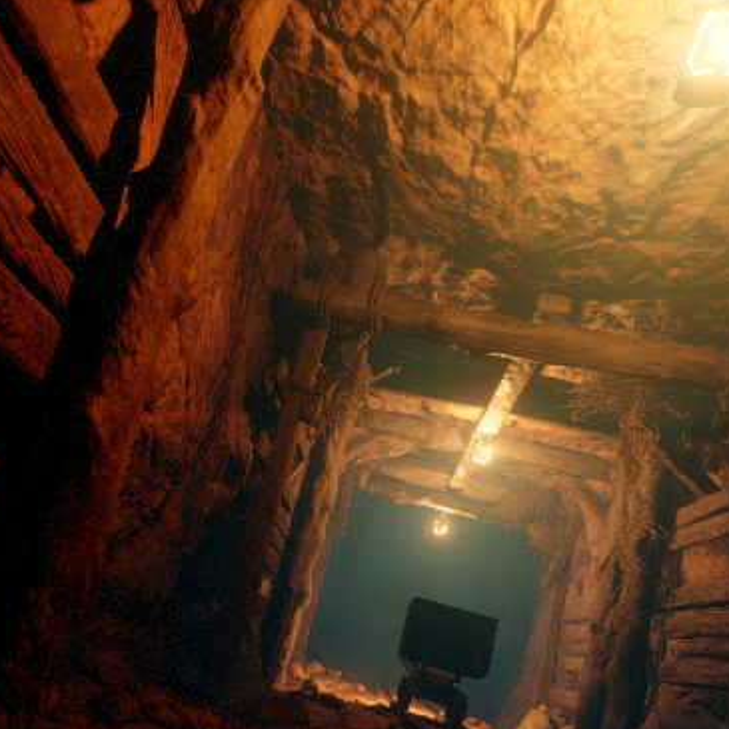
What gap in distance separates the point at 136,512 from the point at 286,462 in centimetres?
192

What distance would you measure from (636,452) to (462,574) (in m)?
16.6

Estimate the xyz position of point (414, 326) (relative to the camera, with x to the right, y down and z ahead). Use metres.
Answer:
(0.42, -0.31, 6.25)

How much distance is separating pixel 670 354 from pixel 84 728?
5403mm

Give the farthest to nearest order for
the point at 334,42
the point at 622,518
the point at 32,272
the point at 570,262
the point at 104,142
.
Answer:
the point at 622,518 > the point at 570,262 > the point at 334,42 > the point at 104,142 > the point at 32,272

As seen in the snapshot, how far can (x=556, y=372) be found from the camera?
26.4ft

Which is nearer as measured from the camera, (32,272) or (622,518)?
(32,272)

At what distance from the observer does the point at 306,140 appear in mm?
5619

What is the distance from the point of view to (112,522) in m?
4.09

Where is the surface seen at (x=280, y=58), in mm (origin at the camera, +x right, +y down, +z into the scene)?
(-650, -2139, 4910)

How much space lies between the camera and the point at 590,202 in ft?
17.6

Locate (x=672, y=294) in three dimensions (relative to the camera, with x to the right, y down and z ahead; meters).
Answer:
(2.67, -0.55, 6.40)

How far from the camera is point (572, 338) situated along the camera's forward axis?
6092mm

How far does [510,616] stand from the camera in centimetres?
1833

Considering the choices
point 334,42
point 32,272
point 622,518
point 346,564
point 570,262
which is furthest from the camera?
point 346,564

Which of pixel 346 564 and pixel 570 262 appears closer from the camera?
pixel 570 262

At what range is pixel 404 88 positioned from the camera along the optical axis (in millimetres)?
4885

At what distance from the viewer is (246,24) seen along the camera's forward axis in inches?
118

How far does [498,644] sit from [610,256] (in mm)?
15563

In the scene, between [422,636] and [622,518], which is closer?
[422,636]

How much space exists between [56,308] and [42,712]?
1445 mm

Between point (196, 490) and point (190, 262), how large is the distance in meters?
3.26

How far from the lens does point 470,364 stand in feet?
27.4
